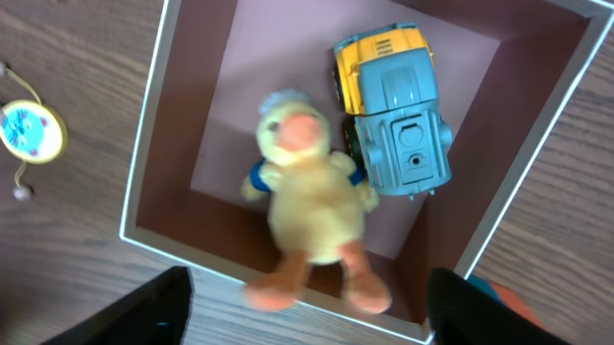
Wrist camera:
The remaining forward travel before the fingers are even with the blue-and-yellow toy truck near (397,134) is 9.4cm.
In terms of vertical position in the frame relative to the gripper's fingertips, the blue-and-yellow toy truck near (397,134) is further up.
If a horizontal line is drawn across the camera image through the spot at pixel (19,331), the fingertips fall above it.
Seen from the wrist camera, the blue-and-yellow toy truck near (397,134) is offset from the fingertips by 5.1cm to the right.
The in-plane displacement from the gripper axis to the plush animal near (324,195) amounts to 1.2cm to the right and 2.3cm down.
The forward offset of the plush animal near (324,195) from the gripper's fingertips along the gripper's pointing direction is 9.8cm.
